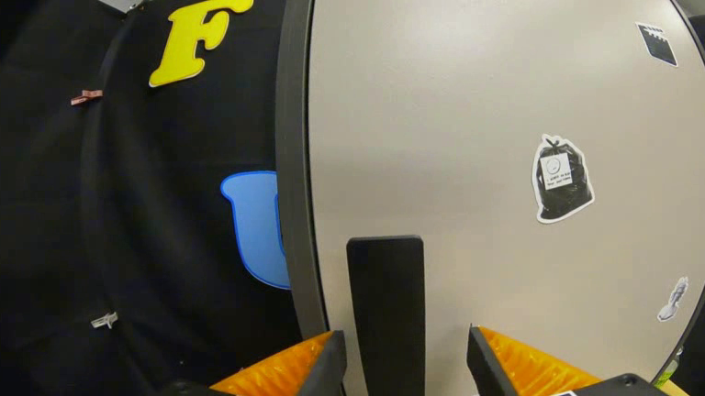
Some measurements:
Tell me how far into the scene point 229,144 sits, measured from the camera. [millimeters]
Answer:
610 mm from the camera.
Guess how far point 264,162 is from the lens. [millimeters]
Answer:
Roughly 612 mm from the viewpoint.
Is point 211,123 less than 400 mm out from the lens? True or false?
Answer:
false
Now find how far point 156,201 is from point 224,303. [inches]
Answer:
Close to 12.4 in.
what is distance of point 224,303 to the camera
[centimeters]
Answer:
It's roughly 61.8 cm from the lens.
